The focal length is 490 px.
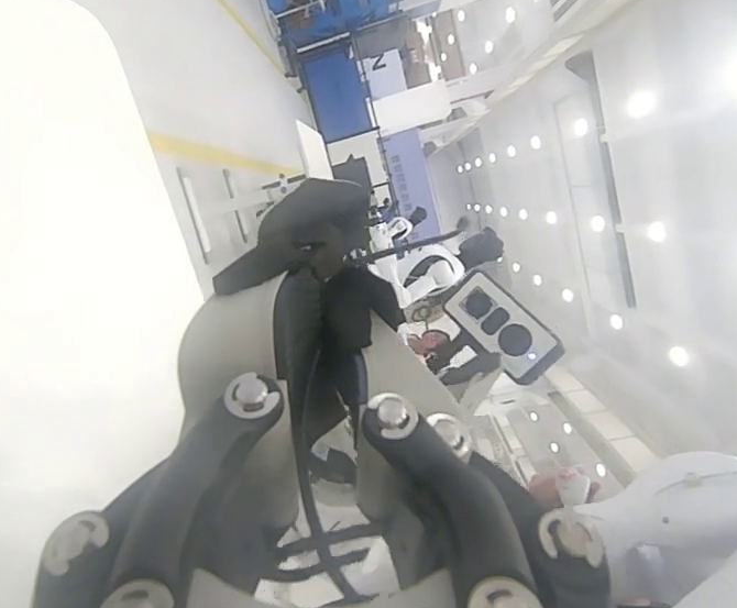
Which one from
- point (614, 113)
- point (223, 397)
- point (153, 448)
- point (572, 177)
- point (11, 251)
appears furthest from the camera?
point (572, 177)

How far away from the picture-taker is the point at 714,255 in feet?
16.145

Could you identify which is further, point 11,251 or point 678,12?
point 678,12

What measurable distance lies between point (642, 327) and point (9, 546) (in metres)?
6.586

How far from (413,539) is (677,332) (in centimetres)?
635.0

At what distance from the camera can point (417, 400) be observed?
0.341ft

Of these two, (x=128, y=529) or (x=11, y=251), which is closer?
(x=128, y=529)

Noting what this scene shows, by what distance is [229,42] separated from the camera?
12.283 ft

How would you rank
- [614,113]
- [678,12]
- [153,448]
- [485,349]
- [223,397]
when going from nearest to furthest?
[223,397] → [485,349] → [153,448] → [678,12] → [614,113]

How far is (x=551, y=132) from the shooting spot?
659.5 cm

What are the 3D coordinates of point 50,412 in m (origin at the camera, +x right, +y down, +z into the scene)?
(-0.275, 0.093, 0.405)

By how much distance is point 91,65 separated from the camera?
1.951 feet

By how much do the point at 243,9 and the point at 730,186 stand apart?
4.724 metres

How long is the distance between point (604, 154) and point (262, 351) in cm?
676.0

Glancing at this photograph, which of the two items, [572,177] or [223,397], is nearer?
[223,397]

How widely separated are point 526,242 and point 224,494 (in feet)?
24.113

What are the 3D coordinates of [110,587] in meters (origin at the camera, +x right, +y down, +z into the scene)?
(-0.034, 0.037, 0.063)

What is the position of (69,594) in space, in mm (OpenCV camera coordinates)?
(-41, 39, 65)

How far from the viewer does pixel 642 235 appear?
5.679m

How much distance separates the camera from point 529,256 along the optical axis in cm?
702.7

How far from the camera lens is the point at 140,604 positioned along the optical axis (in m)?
0.060

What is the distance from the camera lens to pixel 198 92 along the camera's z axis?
9.277ft

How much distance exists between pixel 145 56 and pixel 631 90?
5.110 m
